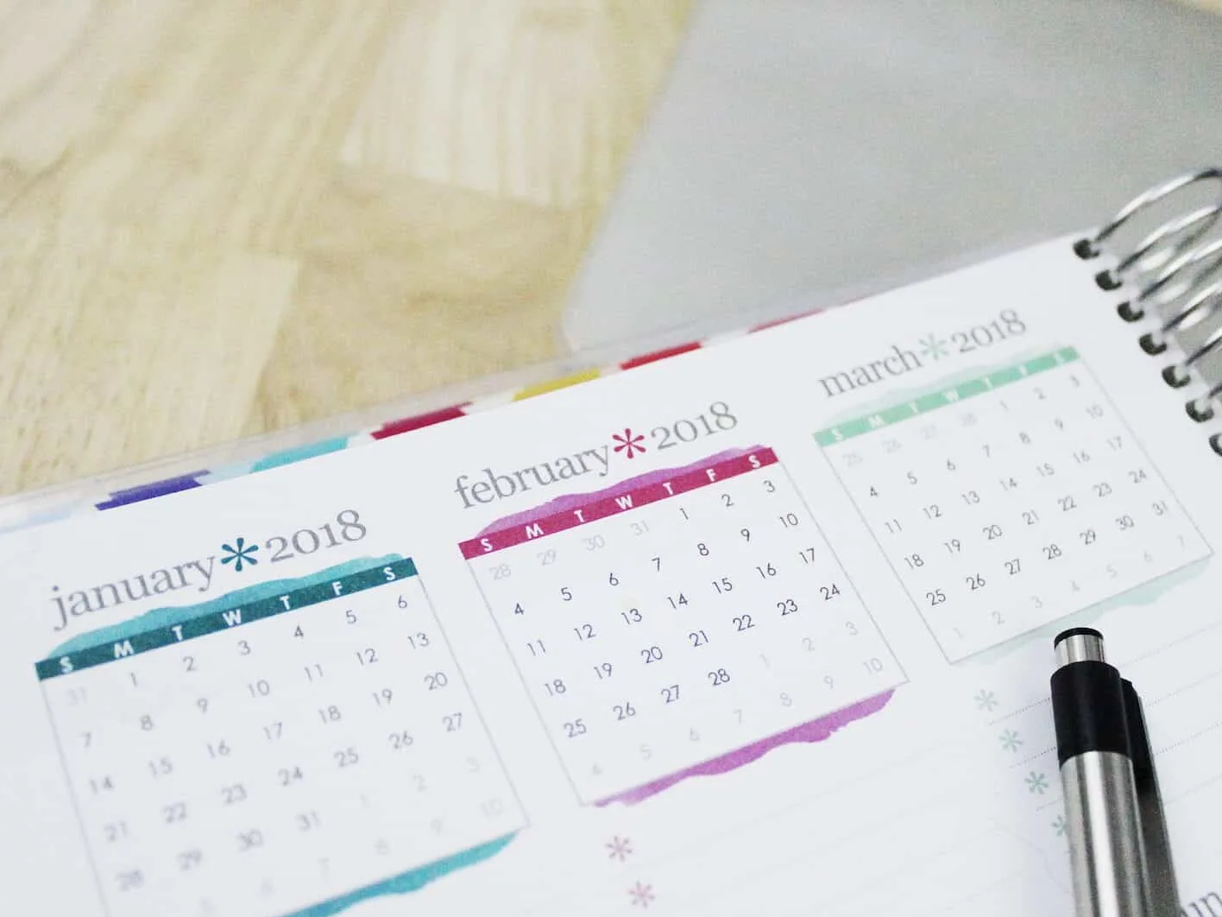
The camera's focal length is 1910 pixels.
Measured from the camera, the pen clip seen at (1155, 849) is 23.9cm away.
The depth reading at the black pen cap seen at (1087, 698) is 23.8cm.
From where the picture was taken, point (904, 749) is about 24.0cm away.
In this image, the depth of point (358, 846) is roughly 22.3cm.
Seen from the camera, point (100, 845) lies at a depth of 21.9cm.
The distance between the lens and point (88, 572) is 23.4cm.
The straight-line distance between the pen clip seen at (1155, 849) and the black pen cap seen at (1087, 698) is 2.1cm.
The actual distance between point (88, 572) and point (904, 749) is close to 10.3cm.
